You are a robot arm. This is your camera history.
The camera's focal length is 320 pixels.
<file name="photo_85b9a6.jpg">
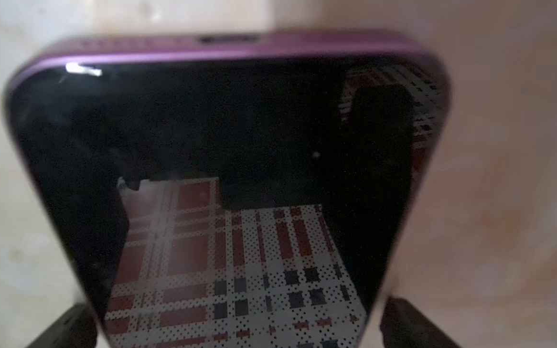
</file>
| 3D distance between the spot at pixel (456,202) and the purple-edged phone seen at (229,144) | 5.9 centimeters. |
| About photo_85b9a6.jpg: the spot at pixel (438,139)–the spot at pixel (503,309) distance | 8.2 centimeters. |
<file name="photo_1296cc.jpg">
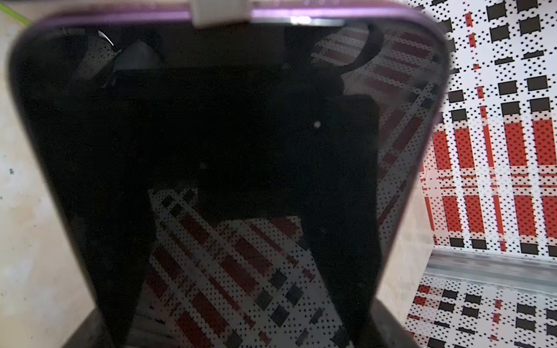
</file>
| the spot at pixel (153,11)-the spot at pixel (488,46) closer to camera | The spot at pixel (153,11). |
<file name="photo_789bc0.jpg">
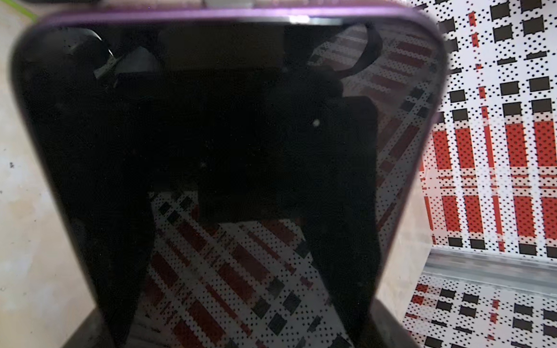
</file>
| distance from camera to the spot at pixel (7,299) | 13.9 centimeters. |
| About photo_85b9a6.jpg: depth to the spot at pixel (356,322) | 10.8 centimeters. |
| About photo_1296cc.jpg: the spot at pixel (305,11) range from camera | 5.3 centimeters. |
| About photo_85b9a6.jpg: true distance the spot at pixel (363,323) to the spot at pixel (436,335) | 2.6 centimeters. |
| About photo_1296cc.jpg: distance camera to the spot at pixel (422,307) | 63.1 centimeters. |
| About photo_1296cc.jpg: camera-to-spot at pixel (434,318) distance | 60.5 centimeters. |
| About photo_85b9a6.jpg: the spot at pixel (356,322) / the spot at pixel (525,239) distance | 5.1 centimeters. |
